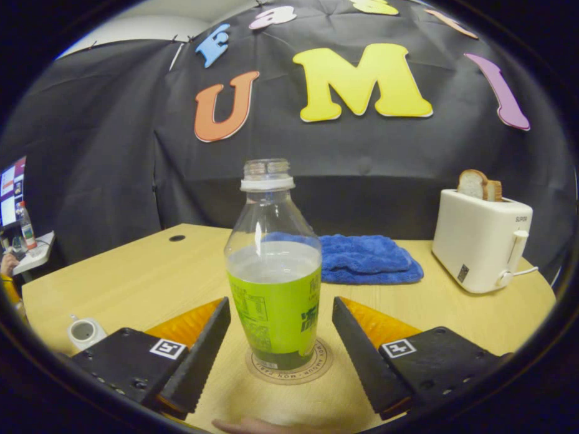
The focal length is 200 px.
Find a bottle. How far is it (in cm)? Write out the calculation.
Position in the image: (273, 249)
Endpoints: (226, 264), (321, 264)
Span in the image = 321 - 226 = 95 px
Physical span ≈ 5.2 cm
Distance from the camera = focal length · physical span / span in the image = 200 · 5.2 / 95 = 10.9 cm
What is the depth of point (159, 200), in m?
0.917
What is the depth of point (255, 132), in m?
0.584
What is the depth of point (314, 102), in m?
0.472
